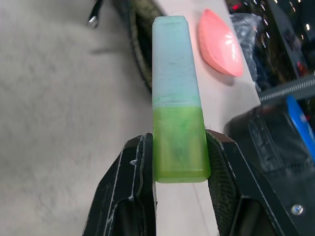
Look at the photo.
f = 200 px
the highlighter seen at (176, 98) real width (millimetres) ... 25
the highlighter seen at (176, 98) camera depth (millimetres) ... 100
